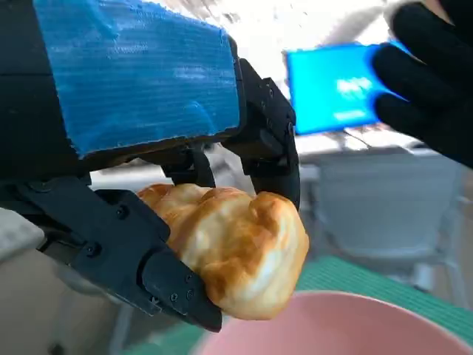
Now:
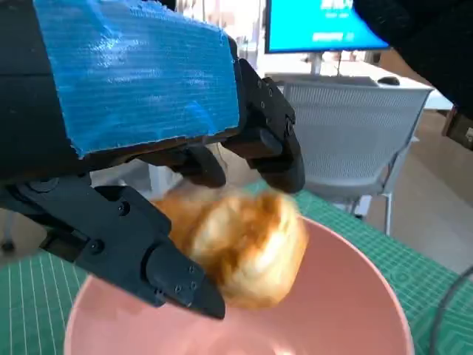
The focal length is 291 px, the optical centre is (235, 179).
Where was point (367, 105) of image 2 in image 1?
[401, 172]
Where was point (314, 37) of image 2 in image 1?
[335, 116]
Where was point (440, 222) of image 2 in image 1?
out of view
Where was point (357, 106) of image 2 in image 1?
[391, 174]
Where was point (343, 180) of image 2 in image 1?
[392, 251]
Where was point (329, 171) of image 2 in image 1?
[375, 242]
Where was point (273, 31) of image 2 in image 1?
[297, 117]
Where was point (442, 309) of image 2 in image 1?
out of view
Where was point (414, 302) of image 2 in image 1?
out of view
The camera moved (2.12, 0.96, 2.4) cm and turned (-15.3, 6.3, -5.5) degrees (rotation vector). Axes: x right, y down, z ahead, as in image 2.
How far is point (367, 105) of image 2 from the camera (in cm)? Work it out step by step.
Same point in image 1: (401, 172)
Lens distortion: small
Corrected for the turn = (401, 172) rotated by (15.3, -6.3, 5.5) degrees = (369, 109)
Disparity in y = 109 - 105 = 4 px, too small to triangulate
Estimated depth ~ 101.9 cm
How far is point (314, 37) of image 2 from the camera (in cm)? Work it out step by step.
Same point in image 1: (335, 116)
Lens distortion: small
Corrected for the turn = (335, 116) rotated by (15.3, -6.3, 5.5) degrees = (318, 41)
Disparity in x = 318 - 314 = 4 px, too small to triangulate
Estimated depth ~ 113.6 cm
